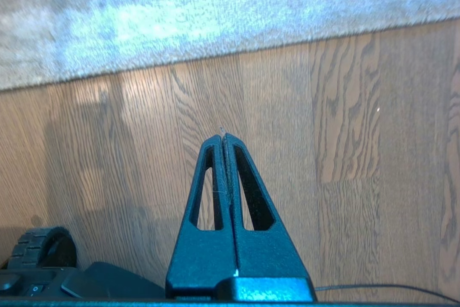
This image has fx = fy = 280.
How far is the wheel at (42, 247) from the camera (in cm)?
51.0
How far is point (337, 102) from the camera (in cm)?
50.5
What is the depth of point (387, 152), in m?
0.526
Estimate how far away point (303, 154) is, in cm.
52.8
